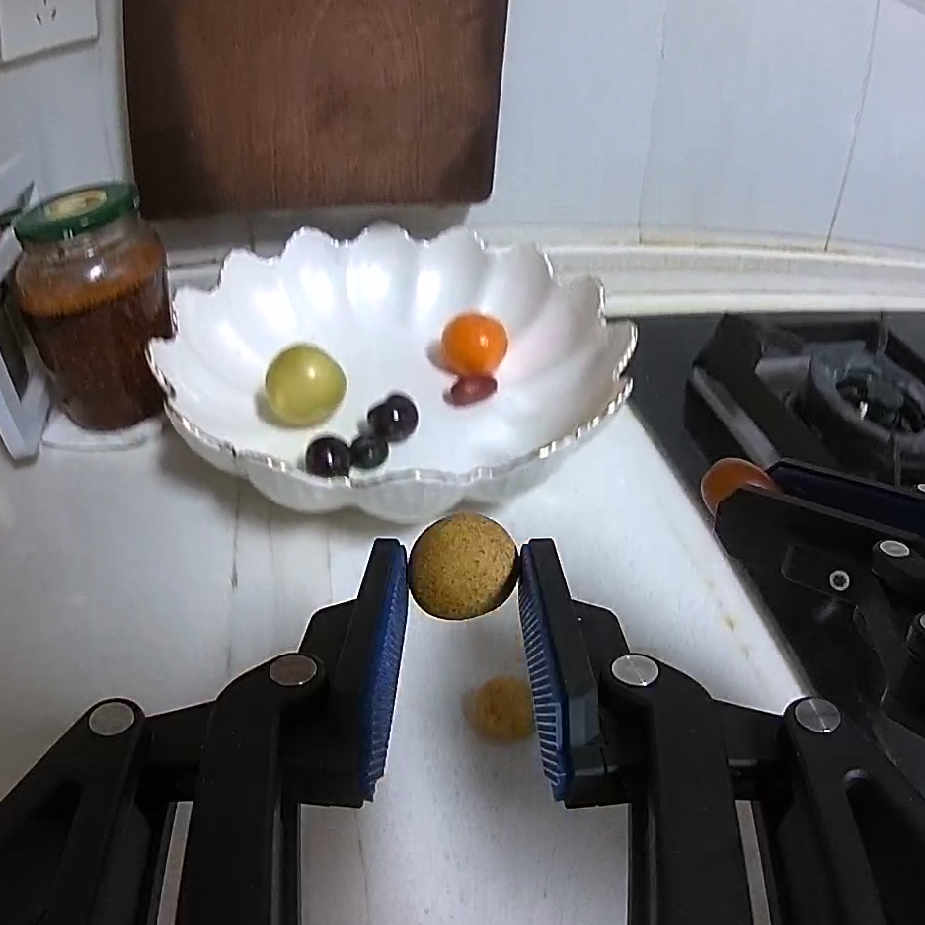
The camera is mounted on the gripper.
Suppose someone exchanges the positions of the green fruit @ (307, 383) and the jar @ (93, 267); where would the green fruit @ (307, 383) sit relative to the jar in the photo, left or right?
left
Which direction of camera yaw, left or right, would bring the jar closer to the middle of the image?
left
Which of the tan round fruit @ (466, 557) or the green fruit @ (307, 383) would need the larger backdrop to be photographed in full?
the green fruit
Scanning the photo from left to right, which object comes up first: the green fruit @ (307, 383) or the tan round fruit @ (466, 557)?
the green fruit
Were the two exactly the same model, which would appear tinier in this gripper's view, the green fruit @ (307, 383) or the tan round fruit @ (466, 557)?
the green fruit
